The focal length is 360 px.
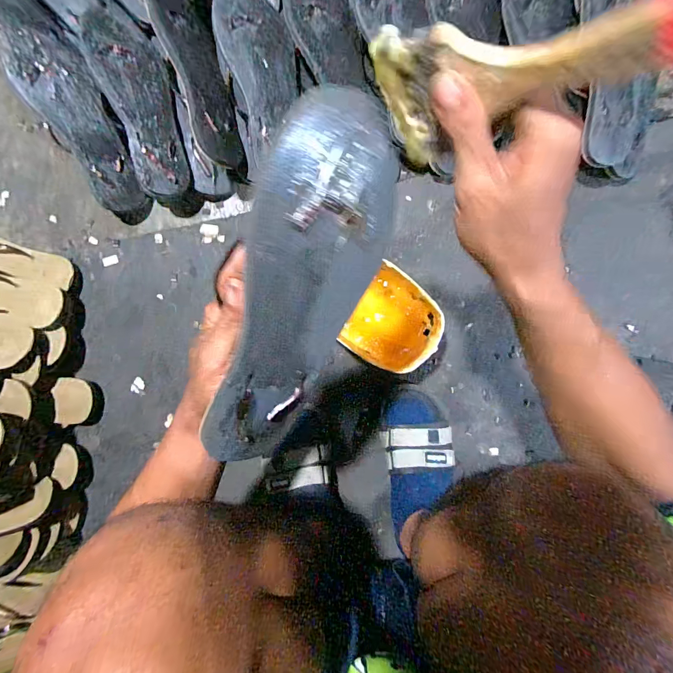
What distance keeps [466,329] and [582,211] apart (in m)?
0.263

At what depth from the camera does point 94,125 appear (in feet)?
1.678

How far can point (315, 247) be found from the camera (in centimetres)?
21.9

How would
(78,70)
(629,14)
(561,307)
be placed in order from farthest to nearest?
1. (78,70)
2. (561,307)
3. (629,14)

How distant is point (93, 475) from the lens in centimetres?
59.0

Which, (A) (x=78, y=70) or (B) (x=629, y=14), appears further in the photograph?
(A) (x=78, y=70)

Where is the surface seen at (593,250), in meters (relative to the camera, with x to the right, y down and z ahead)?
(0.417, -0.139, 0.583)

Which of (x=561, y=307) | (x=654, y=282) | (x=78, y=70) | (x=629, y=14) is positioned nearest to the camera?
(x=629, y=14)

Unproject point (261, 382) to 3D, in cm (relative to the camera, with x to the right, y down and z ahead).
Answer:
(-5.2, 3.2, 25.1)

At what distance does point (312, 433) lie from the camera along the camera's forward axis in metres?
0.551

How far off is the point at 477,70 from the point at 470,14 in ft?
1.341

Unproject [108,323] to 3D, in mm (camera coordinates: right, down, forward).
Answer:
(-378, -22, 595)

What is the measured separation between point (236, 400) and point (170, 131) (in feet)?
1.529

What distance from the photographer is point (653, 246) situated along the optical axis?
553 mm

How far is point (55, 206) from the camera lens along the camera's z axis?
58.9cm

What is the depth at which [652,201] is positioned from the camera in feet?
1.785

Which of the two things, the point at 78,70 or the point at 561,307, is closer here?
the point at 561,307

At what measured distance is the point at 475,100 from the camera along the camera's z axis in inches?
7.53

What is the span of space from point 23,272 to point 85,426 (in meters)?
0.258

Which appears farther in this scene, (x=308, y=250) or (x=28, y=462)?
(x=28, y=462)

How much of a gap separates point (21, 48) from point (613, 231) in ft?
2.871

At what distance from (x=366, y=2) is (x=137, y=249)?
0.476 metres

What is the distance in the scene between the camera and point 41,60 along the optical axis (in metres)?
0.478
